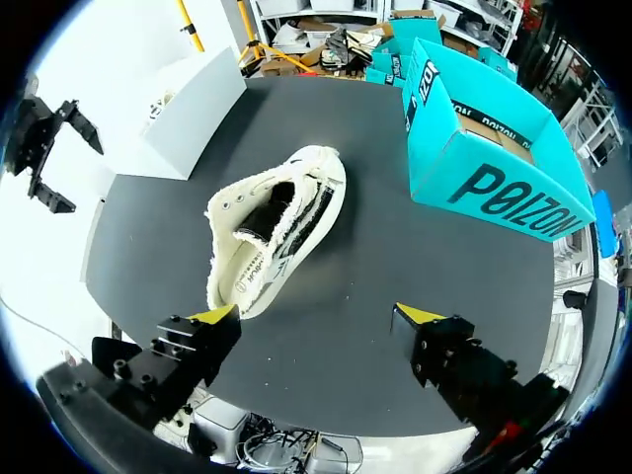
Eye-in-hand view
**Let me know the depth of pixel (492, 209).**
22.8 cm

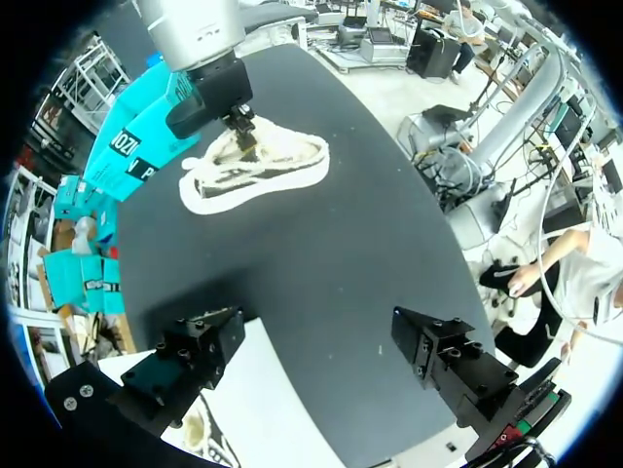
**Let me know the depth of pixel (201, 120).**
18.6 cm

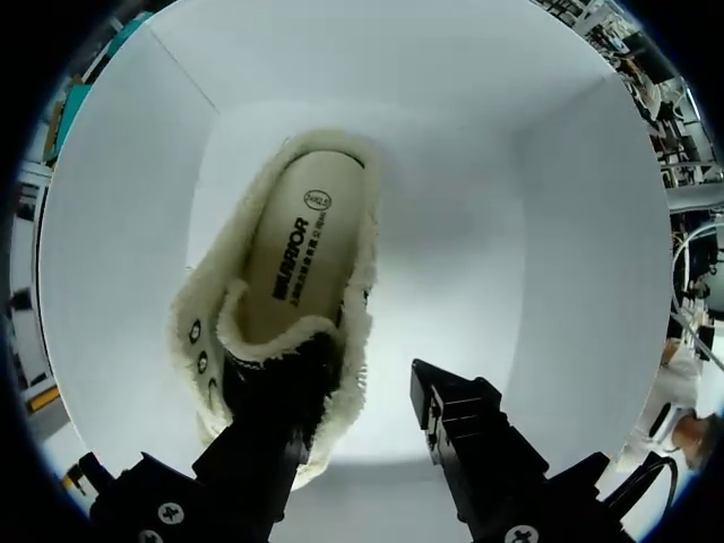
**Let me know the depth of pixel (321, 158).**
12.5 cm

